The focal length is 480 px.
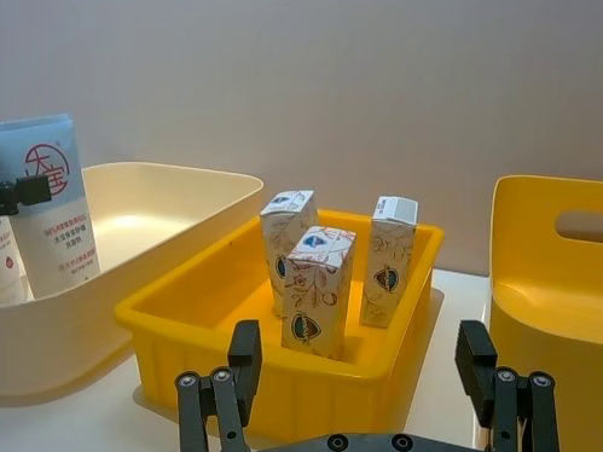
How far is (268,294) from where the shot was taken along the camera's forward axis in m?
0.460

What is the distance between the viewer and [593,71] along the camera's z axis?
1.334ft

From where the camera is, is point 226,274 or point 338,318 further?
point 226,274

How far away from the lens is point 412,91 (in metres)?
0.477

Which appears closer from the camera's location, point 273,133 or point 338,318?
point 338,318

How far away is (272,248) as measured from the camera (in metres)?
0.393

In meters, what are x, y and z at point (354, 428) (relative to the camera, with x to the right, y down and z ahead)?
(0.030, 0.114, 0.262)

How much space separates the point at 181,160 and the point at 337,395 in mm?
449

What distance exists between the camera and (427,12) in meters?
0.448

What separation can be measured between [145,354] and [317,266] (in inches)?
4.87

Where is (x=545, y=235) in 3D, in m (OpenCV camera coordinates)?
(0.238, 0.009, 0.449)

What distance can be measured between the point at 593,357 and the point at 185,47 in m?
0.530

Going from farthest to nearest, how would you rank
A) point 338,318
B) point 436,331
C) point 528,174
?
point 528,174 > point 436,331 > point 338,318

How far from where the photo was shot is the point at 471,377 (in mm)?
152

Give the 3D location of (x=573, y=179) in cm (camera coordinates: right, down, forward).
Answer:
(26.1, -4.5, 44.0)

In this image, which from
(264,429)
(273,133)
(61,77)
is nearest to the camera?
(264,429)

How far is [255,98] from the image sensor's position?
1.814 feet

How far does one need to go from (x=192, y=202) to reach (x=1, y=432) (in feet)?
1.183

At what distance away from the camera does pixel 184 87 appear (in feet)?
1.929

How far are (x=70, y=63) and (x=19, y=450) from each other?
0.518 m

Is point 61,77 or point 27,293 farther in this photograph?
point 61,77

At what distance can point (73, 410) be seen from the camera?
32.2 centimetres

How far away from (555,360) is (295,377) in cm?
12.7
